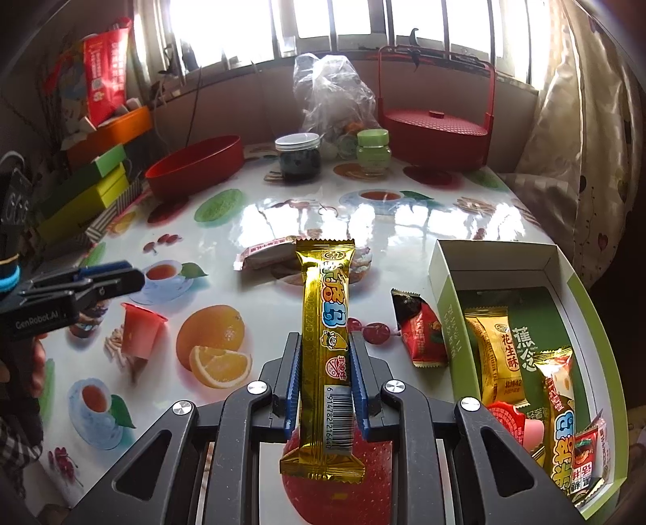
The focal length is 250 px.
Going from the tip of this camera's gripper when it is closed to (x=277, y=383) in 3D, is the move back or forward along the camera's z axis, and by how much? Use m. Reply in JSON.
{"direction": "back", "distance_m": 0.047}

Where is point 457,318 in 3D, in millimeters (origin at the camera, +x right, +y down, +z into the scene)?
(85, 27, 138)

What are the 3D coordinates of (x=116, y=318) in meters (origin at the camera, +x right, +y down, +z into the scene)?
(-0.229, 0.049, 0.203)

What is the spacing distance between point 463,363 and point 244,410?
122mm

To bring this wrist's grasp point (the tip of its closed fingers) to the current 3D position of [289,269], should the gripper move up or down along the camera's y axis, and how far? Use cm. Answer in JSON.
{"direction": "up", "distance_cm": 4.2}

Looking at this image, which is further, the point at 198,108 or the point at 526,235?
the point at 198,108

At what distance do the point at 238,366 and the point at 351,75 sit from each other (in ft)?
1.575

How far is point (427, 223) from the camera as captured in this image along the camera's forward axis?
10.13 inches

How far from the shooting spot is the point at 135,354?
0.520 feet

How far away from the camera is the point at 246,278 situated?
225 mm

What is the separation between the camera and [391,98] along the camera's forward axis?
45.6 cm

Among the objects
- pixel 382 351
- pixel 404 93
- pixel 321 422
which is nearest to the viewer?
pixel 321 422

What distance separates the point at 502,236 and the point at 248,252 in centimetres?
28.1

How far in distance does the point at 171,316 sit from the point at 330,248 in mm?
165

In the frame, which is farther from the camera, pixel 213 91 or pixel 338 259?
pixel 213 91

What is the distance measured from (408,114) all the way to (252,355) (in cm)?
47.1

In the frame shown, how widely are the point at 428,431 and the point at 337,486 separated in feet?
0.306

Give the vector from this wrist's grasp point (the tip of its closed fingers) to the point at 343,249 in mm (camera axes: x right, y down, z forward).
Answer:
(12, -51, 16)

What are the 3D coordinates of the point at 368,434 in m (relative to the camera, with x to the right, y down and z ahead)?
(0.014, 0.050, 0.065)

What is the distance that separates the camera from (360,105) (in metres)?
0.369

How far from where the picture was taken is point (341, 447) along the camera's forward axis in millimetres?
82

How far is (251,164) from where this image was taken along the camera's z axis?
0.449 meters

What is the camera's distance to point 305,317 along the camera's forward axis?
115 millimetres

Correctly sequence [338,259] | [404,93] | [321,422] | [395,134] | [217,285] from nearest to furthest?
[321,422], [338,259], [217,285], [395,134], [404,93]

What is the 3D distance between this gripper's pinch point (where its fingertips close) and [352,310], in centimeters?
6.5

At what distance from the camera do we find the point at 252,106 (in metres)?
0.508

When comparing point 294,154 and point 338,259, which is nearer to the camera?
point 338,259
